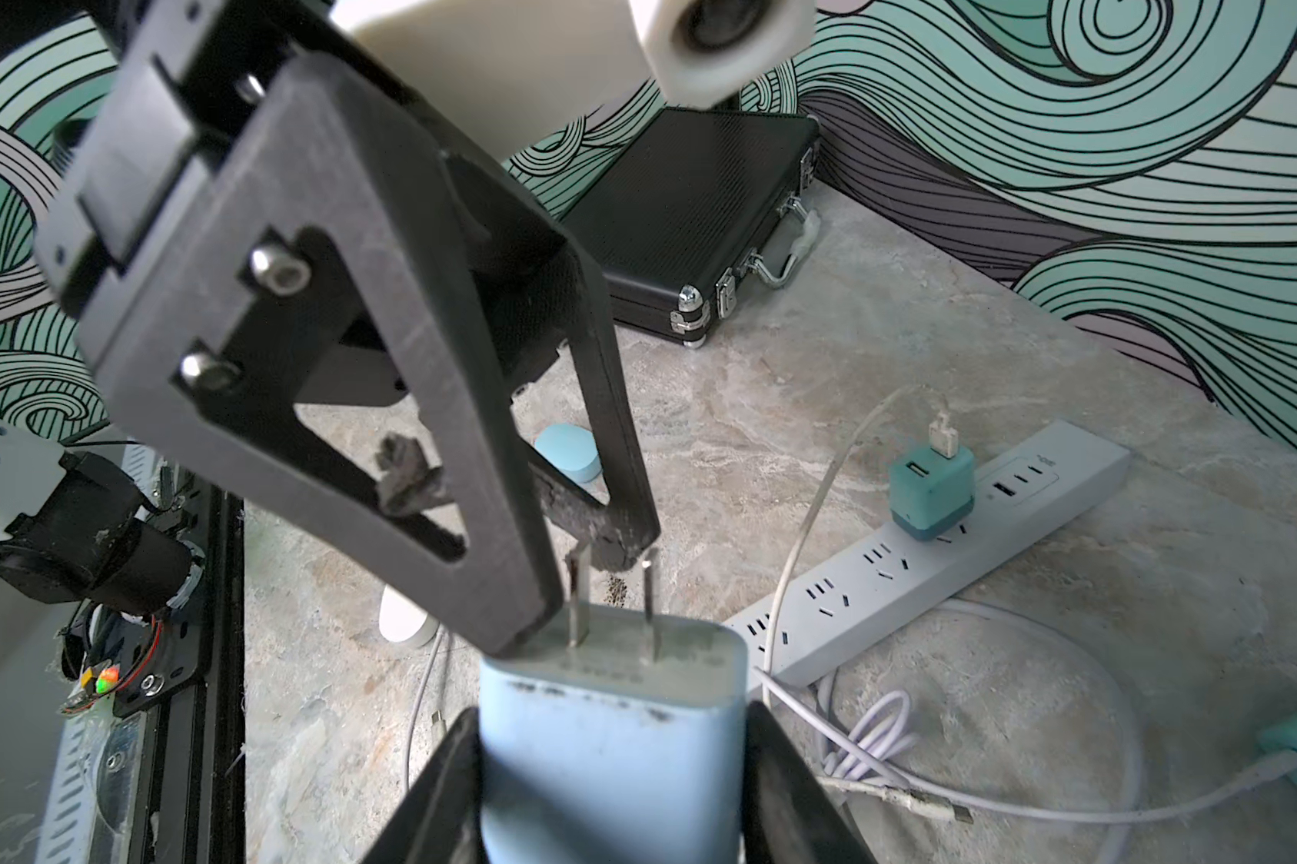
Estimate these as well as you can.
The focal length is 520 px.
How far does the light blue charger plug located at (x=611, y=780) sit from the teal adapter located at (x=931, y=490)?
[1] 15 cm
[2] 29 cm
[2] 29 cm
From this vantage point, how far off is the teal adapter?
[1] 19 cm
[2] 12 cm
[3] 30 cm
[3] 30 cm
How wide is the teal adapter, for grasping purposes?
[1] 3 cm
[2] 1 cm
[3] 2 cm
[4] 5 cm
[4] 5 cm
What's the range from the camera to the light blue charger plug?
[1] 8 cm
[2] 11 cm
[1] 8 cm
